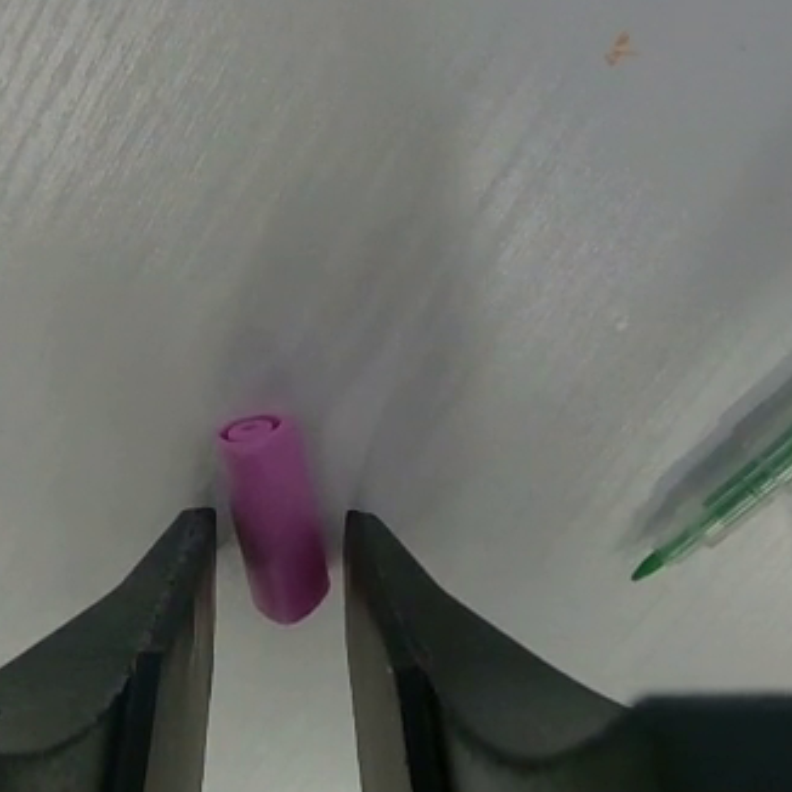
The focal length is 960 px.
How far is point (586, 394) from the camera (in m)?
0.14
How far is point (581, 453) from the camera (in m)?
0.14
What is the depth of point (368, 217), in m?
0.13
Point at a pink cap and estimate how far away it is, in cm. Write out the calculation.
Position in the image: (275, 516)
Edges: (252, 415), (301, 618)
Apparent size = √((301 − 252)² + (618 − 415)²) = 209 px
Physical size ≈ 3.4 cm
Depth = focal length × physical size ÷ apparent size = 960 × 3.4 ÷ 209 = 15.6 cm
